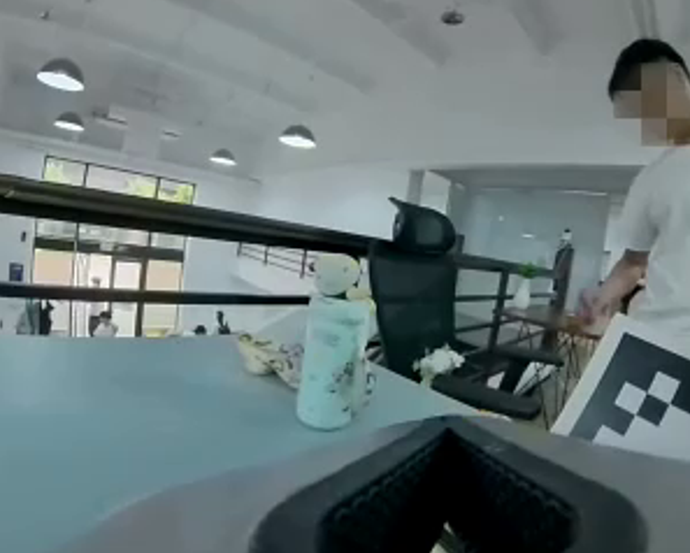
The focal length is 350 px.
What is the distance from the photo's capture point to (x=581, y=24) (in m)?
2.771

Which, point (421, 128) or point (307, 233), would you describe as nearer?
point (307, 233)

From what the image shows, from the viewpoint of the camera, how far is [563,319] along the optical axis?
187.0cm

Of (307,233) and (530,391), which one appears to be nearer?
(307,233)

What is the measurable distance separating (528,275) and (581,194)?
2.895 meters

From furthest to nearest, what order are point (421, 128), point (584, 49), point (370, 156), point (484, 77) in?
point (370, 156) → point (421, 128) → point (484, 77) → point (584, 49)

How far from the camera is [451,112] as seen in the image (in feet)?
14.580

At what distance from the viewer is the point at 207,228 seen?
87.8 cm

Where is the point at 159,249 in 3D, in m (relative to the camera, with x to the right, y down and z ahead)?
(-3.533, -0.470, 6.217)

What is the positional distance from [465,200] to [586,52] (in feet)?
8.858

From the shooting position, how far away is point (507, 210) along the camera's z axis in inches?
185.62

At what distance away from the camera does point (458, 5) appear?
315.8 cm

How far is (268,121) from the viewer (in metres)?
6.506

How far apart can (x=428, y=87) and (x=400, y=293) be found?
15.692 feet

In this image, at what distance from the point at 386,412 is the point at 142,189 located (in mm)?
6888

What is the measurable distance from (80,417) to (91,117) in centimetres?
686.6

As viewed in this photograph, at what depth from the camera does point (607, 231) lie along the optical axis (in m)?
3.769

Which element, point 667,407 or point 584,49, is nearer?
point 667,407

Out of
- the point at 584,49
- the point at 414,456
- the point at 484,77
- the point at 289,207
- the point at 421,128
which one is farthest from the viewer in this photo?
the point at 289,207

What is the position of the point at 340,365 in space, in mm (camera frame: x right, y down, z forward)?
(-6, 110, 424)

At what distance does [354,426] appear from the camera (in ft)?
1.504

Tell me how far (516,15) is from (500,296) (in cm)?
307.1

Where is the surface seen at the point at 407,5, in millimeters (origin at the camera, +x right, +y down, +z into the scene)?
(720, -3184, 3383)
